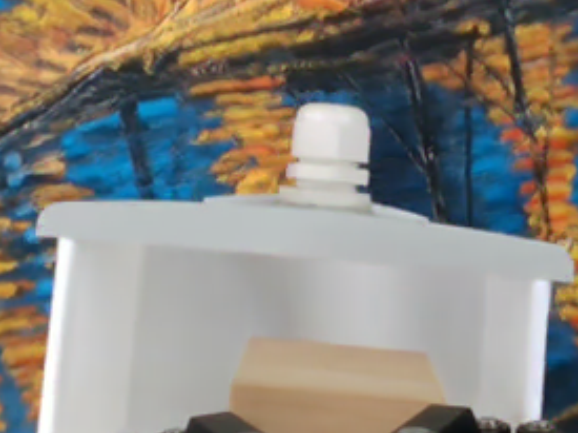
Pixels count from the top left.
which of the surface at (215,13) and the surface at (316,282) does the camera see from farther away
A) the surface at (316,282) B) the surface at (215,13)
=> B)
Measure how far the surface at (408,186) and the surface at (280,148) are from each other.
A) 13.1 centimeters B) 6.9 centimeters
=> B)
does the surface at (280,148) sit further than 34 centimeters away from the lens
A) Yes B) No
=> A)
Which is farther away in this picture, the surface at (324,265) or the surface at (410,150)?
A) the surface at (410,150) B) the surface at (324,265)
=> A)
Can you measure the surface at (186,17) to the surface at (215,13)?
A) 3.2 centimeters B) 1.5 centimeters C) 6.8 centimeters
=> B)
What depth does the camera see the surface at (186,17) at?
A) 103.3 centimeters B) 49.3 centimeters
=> B)
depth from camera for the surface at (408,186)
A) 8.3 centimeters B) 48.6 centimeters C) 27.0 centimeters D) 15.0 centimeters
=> B)
